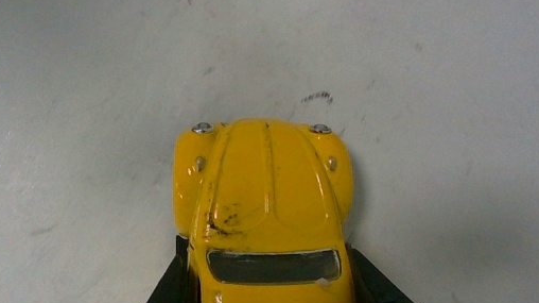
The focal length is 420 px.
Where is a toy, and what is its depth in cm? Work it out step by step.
Position in the image: (268, 261)
Edges: (191, 273), (349, 268)
Size in the image = √((349 − 191)² + (273 − 268)²) = 158 px
Real size ≈ 3.3 cm
Depth = focal length × real size ÷ size in the image = 420 × 3.3 ÷ 158 = 8.8 cm
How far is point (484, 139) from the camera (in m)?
0.134
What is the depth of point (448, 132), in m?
0.133
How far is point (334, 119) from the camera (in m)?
0.127
